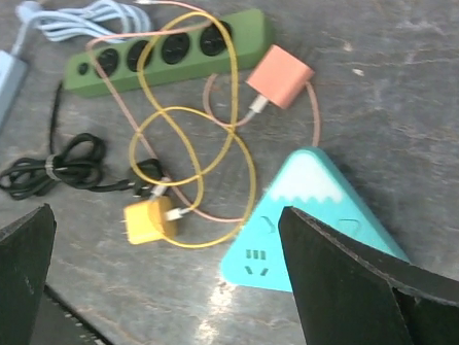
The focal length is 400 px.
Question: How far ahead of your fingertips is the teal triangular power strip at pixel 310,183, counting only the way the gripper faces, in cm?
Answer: 10.7

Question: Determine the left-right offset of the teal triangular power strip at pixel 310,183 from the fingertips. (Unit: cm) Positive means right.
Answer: 11.0

